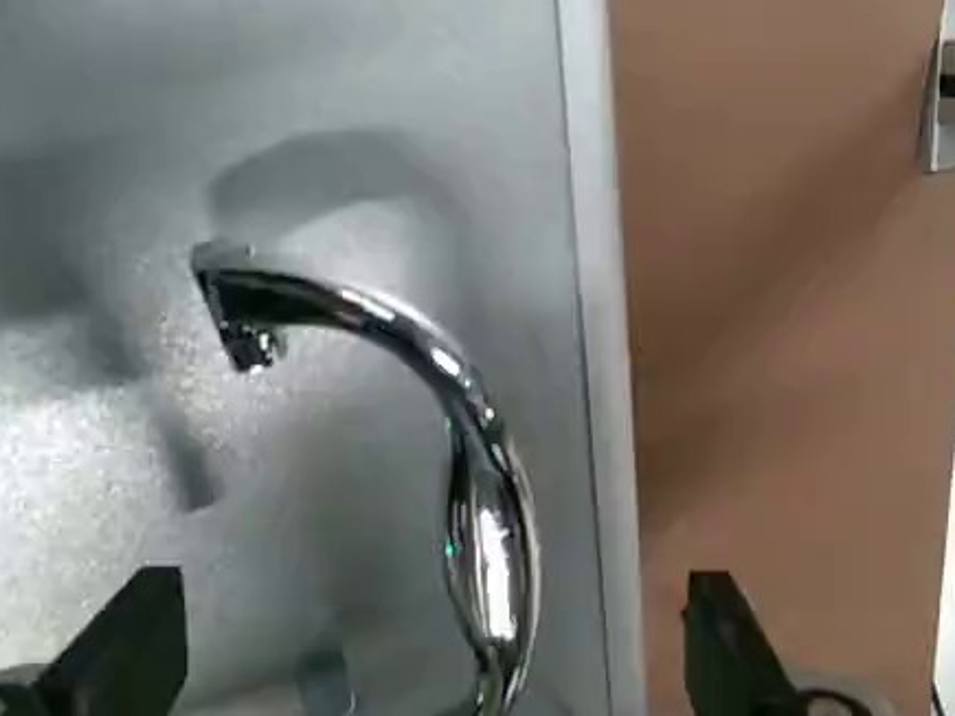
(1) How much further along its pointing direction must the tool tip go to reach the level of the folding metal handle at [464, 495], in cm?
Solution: 0.6 centimetres.
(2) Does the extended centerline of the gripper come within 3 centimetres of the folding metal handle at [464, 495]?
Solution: Yes.
